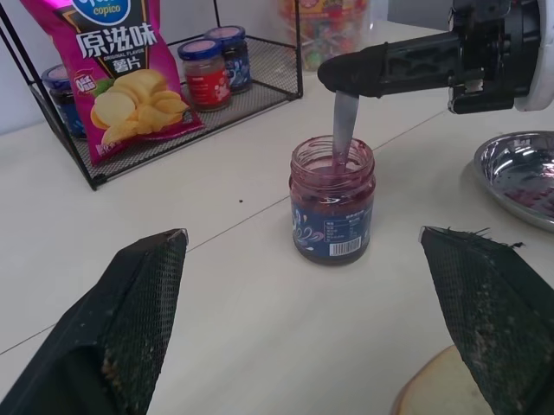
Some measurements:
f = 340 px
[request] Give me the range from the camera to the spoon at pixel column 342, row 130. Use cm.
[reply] 22.3 centimeters
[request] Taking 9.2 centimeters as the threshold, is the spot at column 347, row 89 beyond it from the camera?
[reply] Yep
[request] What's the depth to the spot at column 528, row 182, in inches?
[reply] 11.4 inches
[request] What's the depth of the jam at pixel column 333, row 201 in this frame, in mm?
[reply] 210 millimeters
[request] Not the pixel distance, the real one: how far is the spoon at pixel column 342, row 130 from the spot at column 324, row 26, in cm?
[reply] 35.8 centimeters
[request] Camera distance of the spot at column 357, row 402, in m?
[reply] 0.177 meters
